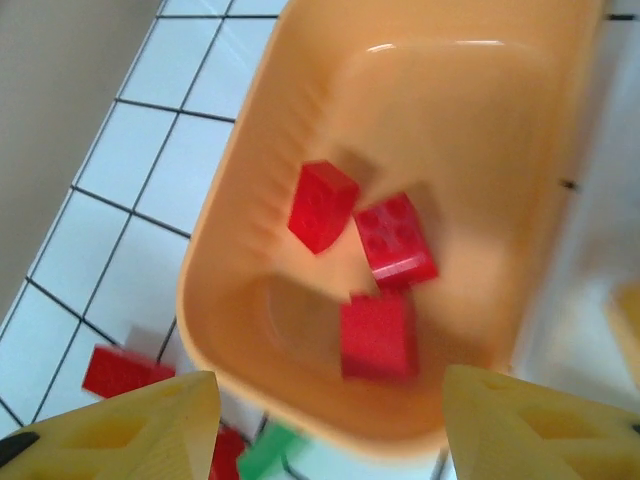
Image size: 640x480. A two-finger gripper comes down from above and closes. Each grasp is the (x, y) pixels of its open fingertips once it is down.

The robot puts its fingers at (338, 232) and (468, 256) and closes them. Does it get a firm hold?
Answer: No

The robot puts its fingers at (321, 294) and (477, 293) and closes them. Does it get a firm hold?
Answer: Yes

